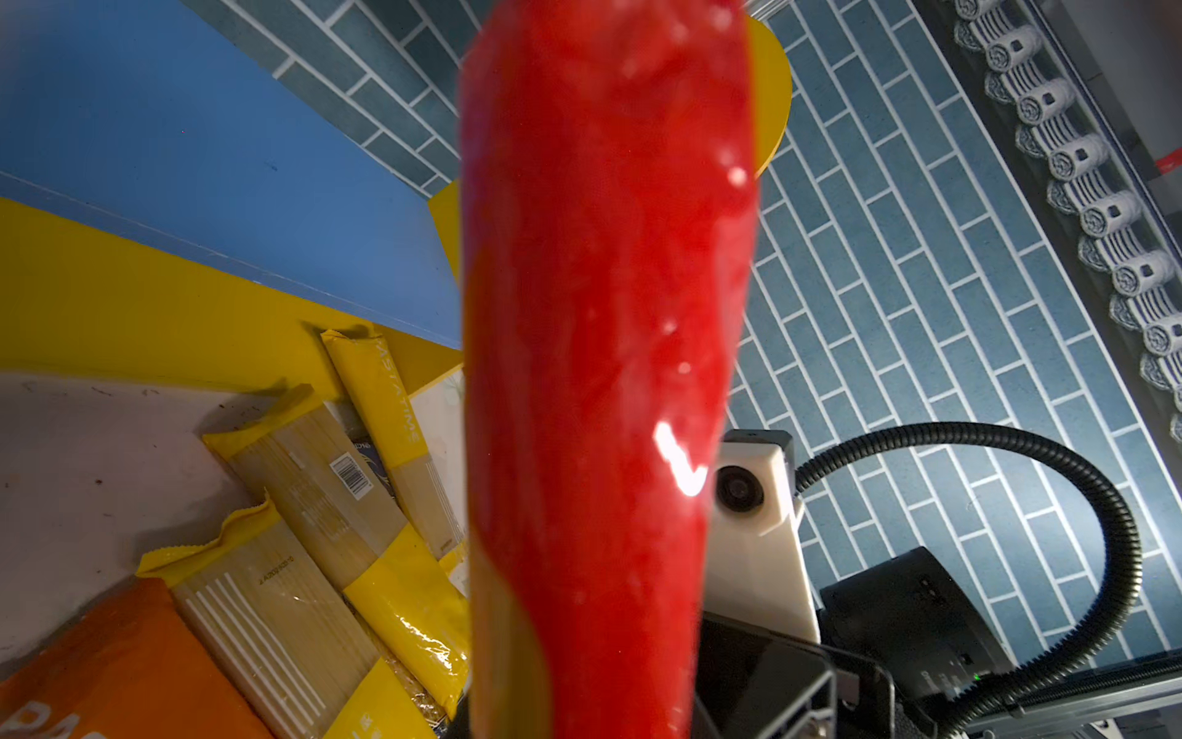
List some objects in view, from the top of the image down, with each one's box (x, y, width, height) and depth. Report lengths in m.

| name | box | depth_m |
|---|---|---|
| yellow noodle package | [321, 331, 143, 228] | 0.456 |
| yellow noodle package | [204, 386, 266, 330] | 0.352 |
| yellow noodle package | [137, 500, 294, 239] | 0.281 |

